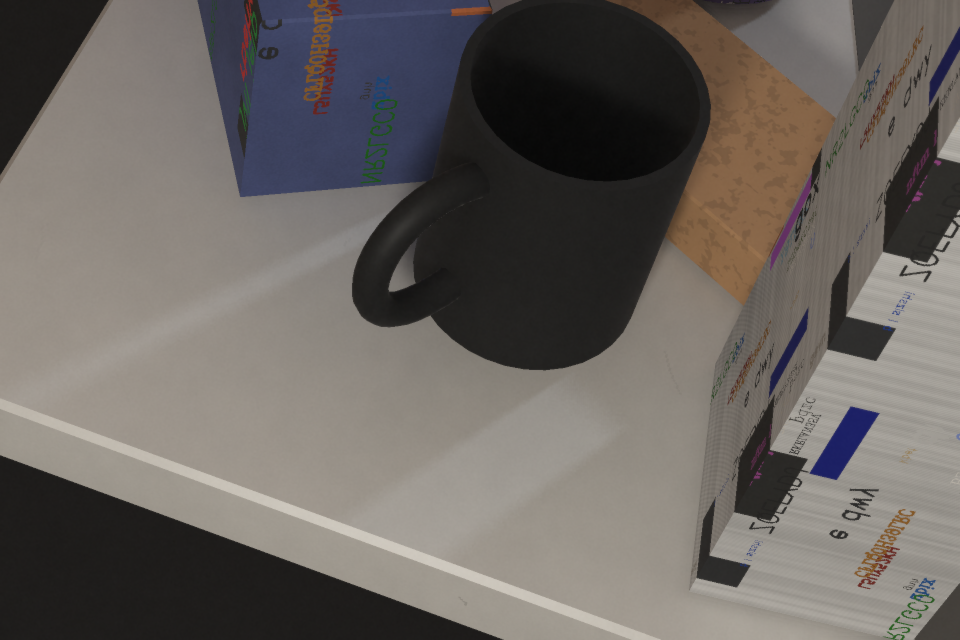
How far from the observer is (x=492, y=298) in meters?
0.54

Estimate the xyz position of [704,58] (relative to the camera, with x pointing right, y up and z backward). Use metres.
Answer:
(0.071, 0.083, -0.613)

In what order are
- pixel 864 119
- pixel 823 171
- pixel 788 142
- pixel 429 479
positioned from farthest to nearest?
pixel 788 142, pixel 429 479, pixel 823 171, pixel 864 119

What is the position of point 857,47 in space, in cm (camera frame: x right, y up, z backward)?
(12.9, 9.3, -66.2)

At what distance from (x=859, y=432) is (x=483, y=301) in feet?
0.42

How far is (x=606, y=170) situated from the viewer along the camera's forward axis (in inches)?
22.83

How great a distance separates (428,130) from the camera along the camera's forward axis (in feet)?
1.89

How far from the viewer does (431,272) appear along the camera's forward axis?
55.8cm

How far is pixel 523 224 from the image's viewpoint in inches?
20.14

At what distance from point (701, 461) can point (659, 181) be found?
0.10m

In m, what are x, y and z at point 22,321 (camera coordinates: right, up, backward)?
(-0.128, 0.000, -0.544)

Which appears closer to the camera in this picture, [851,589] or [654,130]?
[851,589]

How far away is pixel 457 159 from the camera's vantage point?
0.52 m

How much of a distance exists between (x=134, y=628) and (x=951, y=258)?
92.1 centimetres

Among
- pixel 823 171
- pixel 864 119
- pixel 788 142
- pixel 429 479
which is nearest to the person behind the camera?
pixel 864 119

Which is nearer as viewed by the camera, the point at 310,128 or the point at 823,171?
the point at 823,171

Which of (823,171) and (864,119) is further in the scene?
(823,171)

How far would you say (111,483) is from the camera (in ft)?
1.78

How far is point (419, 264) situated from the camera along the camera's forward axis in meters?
0.57

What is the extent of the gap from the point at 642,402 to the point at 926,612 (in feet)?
0.33

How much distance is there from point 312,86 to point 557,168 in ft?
0.28

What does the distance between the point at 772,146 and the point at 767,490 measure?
0.492 feet

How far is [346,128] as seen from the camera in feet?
1.85
